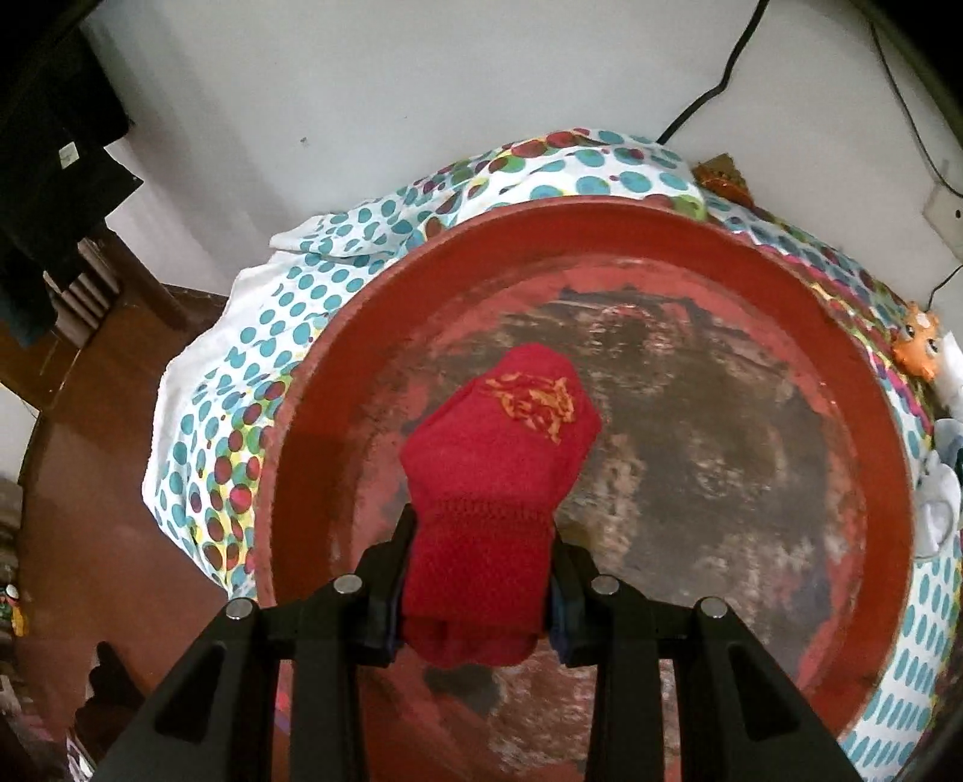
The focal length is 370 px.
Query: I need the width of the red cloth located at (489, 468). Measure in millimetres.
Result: 41 millimetres.
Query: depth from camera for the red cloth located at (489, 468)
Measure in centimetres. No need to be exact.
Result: 9 centimetres.
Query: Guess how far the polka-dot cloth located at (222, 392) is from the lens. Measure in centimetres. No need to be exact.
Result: 32 centimetres.
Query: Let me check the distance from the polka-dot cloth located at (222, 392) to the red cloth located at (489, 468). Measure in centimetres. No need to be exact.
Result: 35 centimetres.
